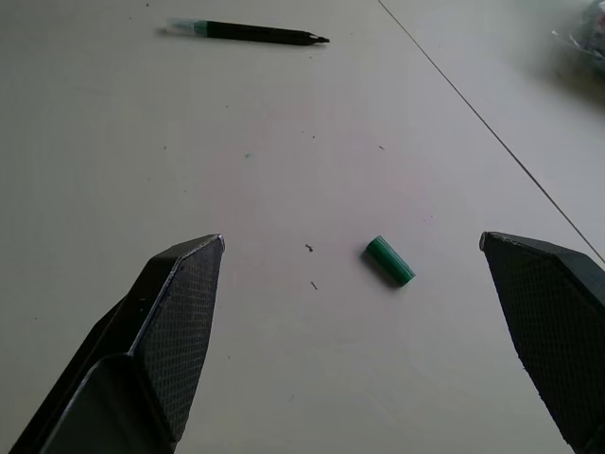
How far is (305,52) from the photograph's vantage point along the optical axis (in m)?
0.323

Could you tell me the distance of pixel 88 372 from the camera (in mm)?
54

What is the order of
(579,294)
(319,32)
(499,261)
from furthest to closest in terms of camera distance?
(319,32)
(499,261)
(579,294)

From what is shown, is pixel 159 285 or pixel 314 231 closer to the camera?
pixel 159 285

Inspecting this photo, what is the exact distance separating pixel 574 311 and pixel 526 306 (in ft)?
0.053

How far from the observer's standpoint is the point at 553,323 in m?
0.072

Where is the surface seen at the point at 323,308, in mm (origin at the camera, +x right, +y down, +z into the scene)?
(14, 43, 193)

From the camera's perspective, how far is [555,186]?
0.268 m

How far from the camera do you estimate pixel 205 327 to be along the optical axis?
3.45 inches

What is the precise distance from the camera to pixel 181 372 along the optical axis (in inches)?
2.84

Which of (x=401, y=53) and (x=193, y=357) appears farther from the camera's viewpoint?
(x=401, y=53)

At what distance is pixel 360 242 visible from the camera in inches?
8.63

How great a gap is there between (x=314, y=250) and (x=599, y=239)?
18.8cm

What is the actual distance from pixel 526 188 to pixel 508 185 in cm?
1.3

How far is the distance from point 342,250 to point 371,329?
0.048m

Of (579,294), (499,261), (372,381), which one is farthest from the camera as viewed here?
(372,381)

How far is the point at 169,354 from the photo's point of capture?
67 millimetres

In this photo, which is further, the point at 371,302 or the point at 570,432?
the point at 371,302

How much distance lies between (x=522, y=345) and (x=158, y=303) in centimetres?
7.8

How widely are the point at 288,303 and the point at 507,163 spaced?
0.206 meters

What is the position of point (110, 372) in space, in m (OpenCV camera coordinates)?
(-0.029, 0.022, 0.056)

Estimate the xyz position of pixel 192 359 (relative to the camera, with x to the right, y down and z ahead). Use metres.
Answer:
(-0.022, 0.028, 0.078)

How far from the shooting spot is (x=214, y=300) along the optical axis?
0.096 meters
